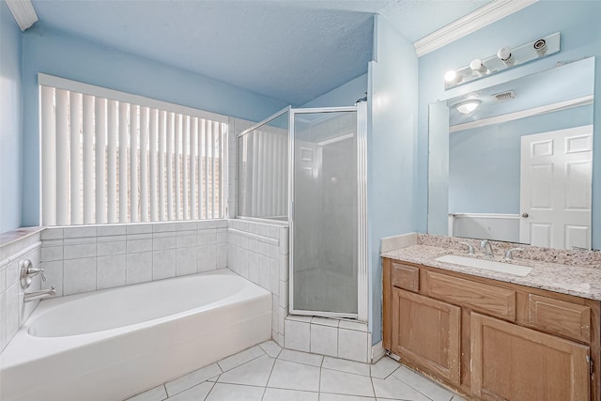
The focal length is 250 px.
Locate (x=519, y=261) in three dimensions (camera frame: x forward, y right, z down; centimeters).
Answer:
(157, 140, 39)

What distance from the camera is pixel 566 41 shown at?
147 cm

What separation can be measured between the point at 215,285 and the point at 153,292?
1.76ft

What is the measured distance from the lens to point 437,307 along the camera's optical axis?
1.52 metres

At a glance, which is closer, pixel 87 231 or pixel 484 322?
pixel 484 322

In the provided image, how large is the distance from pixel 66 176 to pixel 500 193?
3.35 m

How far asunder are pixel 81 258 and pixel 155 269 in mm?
555

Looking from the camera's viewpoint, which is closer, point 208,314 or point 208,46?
point 208,314

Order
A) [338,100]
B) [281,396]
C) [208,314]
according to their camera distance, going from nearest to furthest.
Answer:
[281,396]
[208,314]
[338,100]

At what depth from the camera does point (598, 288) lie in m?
1.06

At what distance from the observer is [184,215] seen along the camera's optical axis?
101 inches

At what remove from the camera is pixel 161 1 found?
163 cm

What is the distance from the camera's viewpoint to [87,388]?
132 cm

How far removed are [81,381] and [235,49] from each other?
250 cm

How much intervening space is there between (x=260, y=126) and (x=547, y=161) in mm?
2245

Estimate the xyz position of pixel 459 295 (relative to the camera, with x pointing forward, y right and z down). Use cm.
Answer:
(142, 92, 55)

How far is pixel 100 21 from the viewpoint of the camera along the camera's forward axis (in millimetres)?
1801

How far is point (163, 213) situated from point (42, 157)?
96cm

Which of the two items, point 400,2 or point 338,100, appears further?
point 338,100

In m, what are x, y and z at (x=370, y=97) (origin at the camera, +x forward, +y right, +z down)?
(1.77, 0.50, -0.74)

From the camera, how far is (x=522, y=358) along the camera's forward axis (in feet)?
3.91

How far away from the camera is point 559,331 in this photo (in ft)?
3.58

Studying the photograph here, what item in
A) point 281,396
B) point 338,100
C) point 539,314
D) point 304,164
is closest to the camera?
point 539,314
